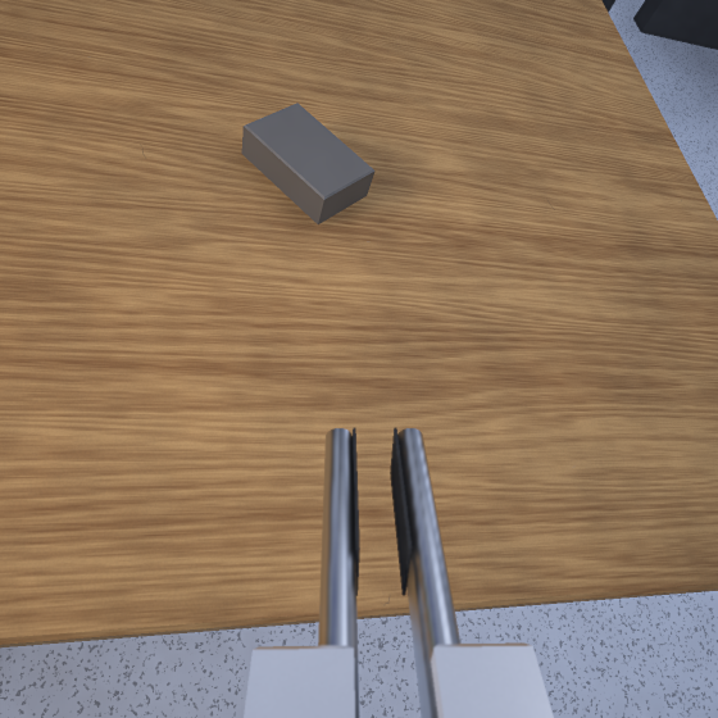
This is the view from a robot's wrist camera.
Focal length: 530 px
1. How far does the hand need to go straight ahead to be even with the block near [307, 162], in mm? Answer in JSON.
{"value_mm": 208}
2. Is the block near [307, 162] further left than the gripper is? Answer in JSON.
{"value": true}
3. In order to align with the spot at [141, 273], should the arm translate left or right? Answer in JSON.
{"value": "left"}
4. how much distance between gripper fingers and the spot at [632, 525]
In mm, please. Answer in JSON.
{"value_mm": 187}
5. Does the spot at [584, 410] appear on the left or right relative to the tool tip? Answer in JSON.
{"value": "right"}
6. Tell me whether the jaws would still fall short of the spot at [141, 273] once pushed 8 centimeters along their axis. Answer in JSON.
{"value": true}
